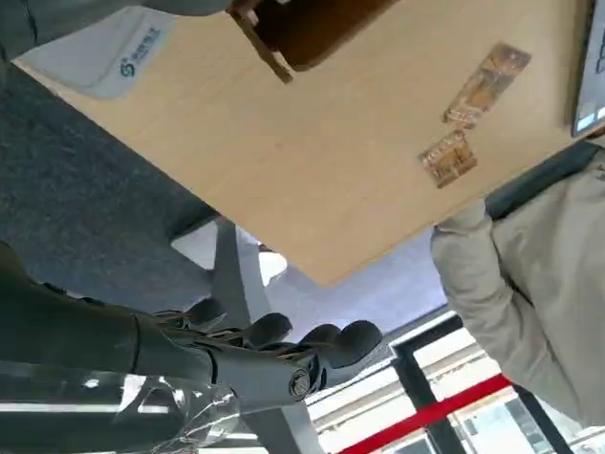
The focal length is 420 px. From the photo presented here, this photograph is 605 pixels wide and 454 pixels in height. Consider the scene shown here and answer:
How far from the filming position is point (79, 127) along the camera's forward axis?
3.576 ft

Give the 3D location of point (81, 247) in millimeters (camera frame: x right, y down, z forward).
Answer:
(-811, 73, 1451)

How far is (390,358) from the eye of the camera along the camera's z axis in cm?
375.6

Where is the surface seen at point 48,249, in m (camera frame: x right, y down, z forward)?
(-0.912, 0.082, 1.405)

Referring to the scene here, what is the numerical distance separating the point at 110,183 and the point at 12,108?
1.186 feet

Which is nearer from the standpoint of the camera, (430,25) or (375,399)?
(430,25)

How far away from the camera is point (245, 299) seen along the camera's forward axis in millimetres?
1373

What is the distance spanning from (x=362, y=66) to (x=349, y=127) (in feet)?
0.209

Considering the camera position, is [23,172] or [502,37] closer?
[502,37]

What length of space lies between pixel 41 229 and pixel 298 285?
4.561ft

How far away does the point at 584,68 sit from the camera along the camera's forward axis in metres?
0.443

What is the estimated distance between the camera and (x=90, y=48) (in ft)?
0.748

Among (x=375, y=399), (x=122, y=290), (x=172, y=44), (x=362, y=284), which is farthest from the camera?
(x=375, y=399)

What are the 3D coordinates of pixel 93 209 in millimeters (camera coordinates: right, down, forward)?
(-703, -58, 1331)

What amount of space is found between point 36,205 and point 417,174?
1222mm

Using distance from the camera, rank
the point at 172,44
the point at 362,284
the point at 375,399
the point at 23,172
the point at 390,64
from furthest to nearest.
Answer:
1. the point at 375,399
2. the point at 362,284
3. the point at 23,172
4. the point at 390,64
5. the point at 172,44

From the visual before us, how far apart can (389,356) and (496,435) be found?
3.162 feet

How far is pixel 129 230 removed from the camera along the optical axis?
4.842 ft

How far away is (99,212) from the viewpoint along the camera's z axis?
135.3cm

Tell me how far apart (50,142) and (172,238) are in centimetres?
60.4

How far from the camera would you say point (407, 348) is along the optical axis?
3747 millimetres

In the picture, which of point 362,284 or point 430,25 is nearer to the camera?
point 430,25

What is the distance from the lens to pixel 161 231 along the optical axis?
1539 mm
